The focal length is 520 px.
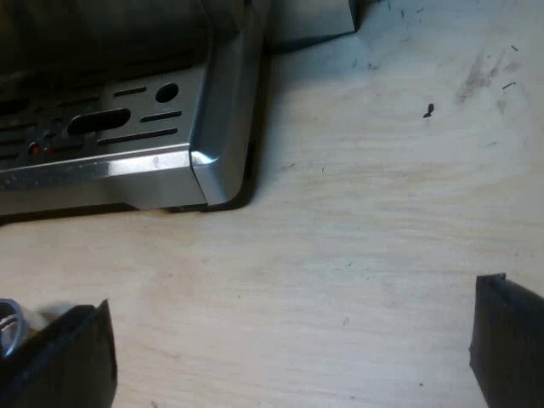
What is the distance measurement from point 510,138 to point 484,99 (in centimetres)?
3.9

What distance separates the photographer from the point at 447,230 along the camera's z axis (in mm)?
326

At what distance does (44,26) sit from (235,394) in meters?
0.33

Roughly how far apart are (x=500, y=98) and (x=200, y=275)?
244 mm

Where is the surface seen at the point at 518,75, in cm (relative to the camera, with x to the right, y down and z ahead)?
(16.8, -9.7, 36.9)

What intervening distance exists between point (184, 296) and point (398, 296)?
5.76 inches

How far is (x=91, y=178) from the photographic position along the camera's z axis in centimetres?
37.8

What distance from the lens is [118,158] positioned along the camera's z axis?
0.37 meters

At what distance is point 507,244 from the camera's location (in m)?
0.31

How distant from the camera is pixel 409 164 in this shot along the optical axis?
0.36 meters

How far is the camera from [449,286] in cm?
30.7

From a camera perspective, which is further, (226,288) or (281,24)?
(281,24)

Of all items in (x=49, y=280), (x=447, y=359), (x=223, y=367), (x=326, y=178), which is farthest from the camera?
(x=49, y=280)

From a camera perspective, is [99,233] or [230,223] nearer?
[230,223]

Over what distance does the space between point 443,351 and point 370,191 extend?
0.12m

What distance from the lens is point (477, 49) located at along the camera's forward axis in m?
0.39

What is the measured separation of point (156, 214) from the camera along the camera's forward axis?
411 millimetres

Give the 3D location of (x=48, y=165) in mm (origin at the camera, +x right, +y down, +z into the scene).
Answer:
(-174, -36, 393)

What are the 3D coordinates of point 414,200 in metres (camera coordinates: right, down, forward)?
(0.089, -0.009, 0.344)

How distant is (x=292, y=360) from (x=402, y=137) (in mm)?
175

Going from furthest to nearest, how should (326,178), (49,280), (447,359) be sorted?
(49,280)
(326,178)
(447,359)

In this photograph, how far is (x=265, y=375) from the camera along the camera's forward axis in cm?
31.5

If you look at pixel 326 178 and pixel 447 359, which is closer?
pixel 447 359
